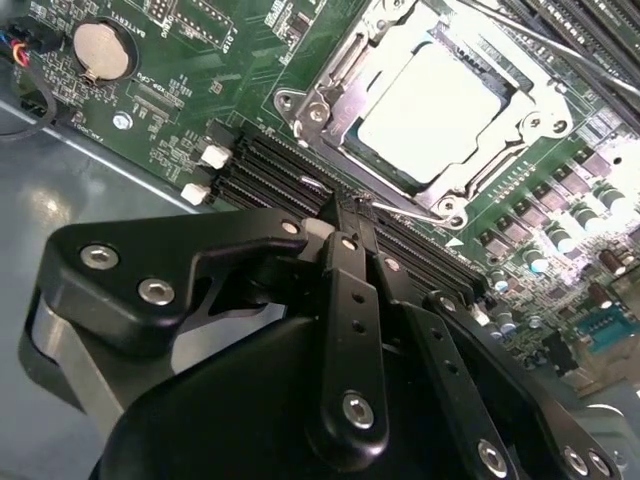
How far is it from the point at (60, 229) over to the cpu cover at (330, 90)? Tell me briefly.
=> I get 0.107 meters.
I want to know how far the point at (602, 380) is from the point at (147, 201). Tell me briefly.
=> It comes to 0.241 meters.
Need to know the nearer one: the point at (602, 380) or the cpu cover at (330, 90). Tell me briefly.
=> the cpu cover at (330, 90)
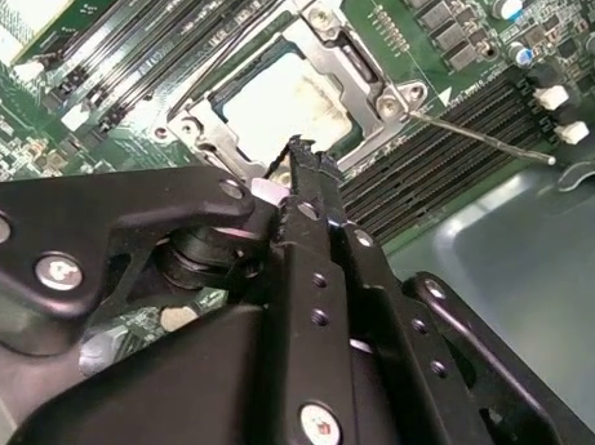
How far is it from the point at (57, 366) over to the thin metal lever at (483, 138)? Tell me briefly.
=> I get 0.200 meters.
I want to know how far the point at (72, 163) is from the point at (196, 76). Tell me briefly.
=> It comes to 0.070 meters.
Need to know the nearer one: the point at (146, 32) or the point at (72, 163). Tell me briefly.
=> the point at (146, 32)
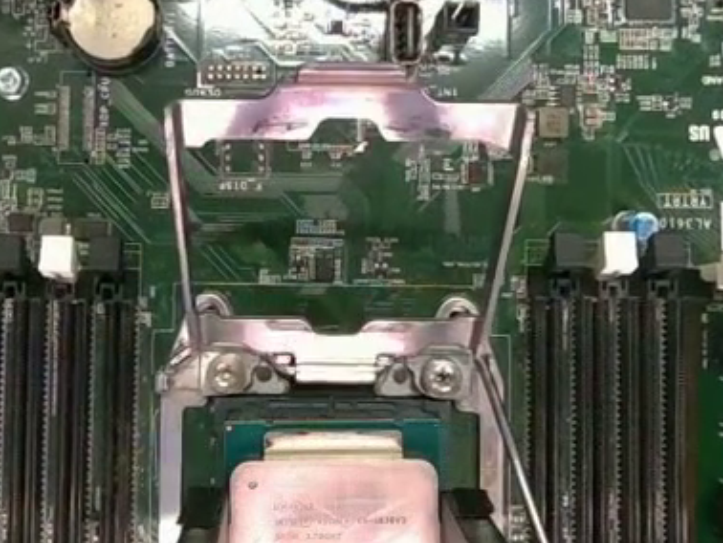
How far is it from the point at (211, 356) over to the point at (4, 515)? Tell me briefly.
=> I get 0.058 meters.
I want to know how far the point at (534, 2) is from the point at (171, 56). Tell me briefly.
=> It comes to 0.084 meters.
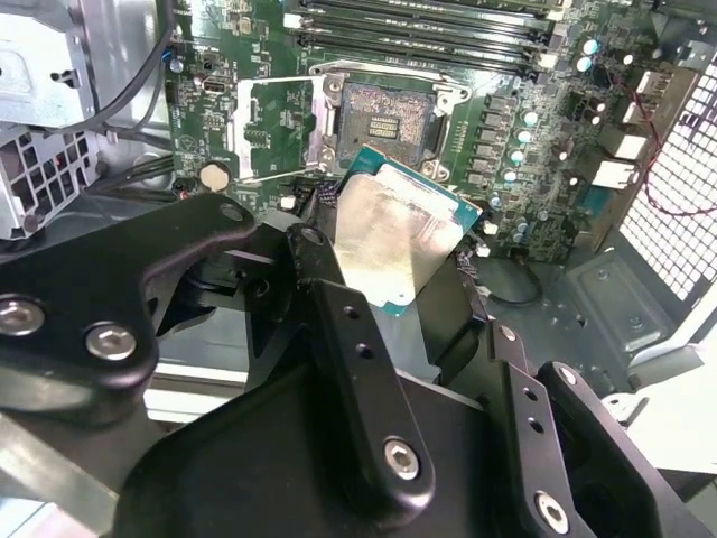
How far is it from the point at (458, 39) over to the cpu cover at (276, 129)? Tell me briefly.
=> I get 0.128 meters.
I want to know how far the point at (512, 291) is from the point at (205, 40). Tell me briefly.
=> It comes to 0.262 meters.
